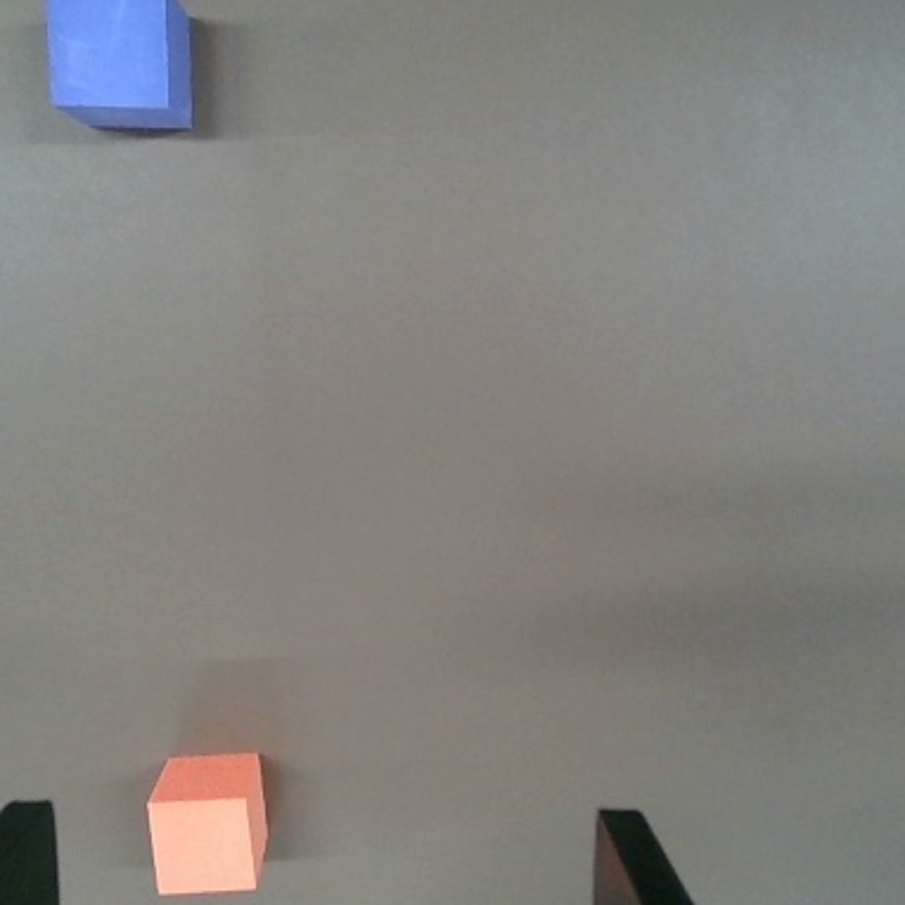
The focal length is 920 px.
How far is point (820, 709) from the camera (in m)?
0.60
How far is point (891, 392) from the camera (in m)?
0.56
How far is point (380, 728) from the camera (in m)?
0.60
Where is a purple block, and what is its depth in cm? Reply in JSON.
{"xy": [122, 53], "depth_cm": 45.4}
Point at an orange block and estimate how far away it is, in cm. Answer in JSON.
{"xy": [204, 820], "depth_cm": 55.1}
